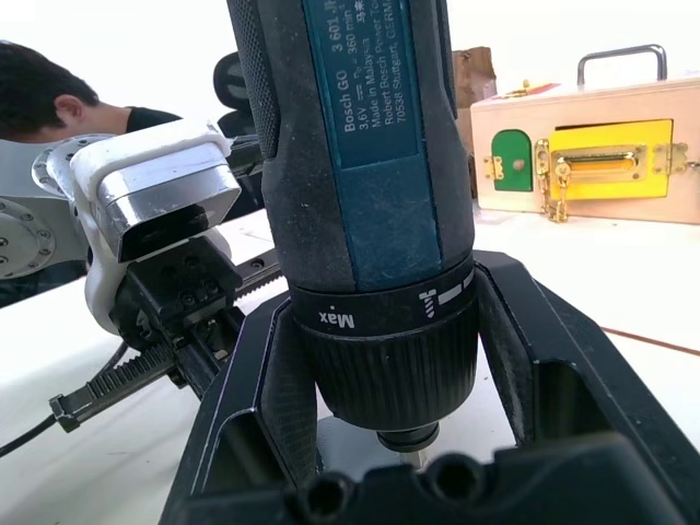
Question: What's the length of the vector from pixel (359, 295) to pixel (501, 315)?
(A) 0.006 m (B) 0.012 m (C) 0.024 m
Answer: C

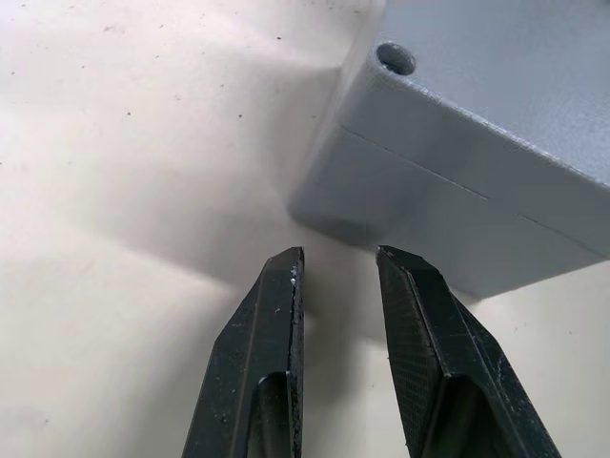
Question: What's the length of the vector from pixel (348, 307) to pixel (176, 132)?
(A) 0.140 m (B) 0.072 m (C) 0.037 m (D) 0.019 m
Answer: B

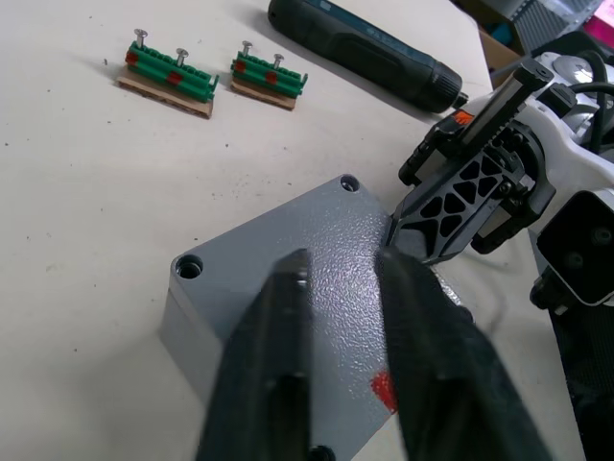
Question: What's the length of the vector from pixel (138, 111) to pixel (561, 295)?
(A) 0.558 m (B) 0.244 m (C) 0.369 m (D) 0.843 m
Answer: B

